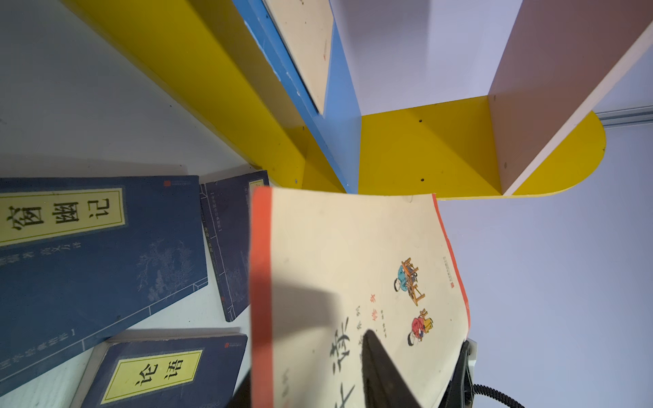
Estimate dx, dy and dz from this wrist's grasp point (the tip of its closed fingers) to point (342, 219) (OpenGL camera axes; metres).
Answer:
(0.009, 0.045, -0.023)

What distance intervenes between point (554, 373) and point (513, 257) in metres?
0.284

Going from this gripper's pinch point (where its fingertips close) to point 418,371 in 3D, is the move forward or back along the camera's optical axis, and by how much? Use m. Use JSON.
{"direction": "forward", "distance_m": 0.057}

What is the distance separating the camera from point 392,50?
578 mm

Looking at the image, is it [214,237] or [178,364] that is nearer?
[178,364]

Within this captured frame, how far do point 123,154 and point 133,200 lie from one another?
4.1cm

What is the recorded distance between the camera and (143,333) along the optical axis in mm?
226

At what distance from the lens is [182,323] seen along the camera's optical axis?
0.266 meters

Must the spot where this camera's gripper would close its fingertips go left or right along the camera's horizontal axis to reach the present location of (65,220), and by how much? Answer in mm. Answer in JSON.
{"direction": "left", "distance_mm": 192}

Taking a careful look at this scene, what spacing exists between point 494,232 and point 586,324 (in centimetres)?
28.9

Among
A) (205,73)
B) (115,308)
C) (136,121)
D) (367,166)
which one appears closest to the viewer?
(115,308)

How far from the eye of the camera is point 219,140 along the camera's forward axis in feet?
1.055

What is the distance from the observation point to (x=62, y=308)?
16.7 centimetres

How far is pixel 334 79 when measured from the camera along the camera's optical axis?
0.348 meters

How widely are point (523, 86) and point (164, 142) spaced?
0.452 metres

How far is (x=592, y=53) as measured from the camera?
0.191 metres

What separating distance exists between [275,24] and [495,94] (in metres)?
0.404

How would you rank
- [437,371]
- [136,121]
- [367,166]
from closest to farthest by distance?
1. [437,371]
2. [136,121]
3. [367,166]

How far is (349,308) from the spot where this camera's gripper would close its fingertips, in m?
0.020

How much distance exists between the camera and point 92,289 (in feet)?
0.602

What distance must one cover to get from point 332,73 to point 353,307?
326 mm

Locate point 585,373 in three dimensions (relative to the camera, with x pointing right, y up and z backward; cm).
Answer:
(66.5, -39.0, -57.8)

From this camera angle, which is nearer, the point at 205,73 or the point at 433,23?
the point at 205,73

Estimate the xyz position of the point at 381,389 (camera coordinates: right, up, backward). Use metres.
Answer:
(0.017, -0.049, -0.066)

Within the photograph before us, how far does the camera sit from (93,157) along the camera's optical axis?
0.192m

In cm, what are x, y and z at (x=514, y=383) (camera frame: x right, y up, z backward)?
(51.9, -44.5, -62.1)
